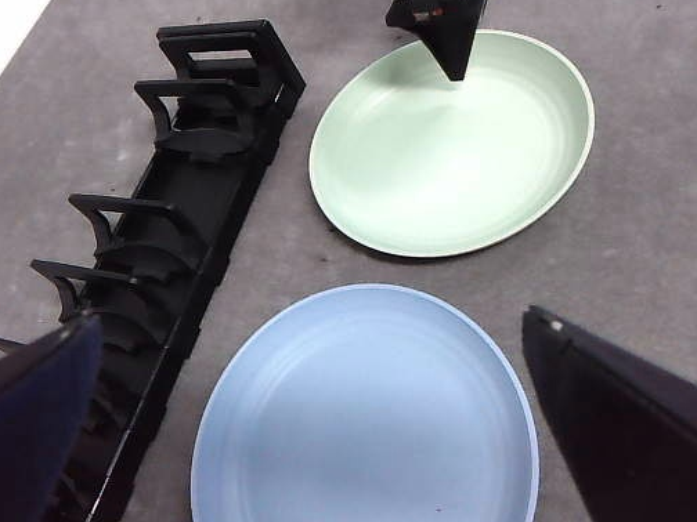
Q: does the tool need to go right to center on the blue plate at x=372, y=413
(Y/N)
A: Y
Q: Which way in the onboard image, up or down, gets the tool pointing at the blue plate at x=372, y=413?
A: Down
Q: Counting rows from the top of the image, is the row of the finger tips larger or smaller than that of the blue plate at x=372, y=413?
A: Smaller
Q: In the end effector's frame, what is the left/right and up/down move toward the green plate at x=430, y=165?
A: 85 mm to the right; 62 mm down
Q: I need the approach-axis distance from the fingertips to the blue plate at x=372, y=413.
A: Approximately 192 mm
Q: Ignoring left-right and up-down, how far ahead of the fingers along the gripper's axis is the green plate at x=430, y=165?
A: Approximately 325 mm
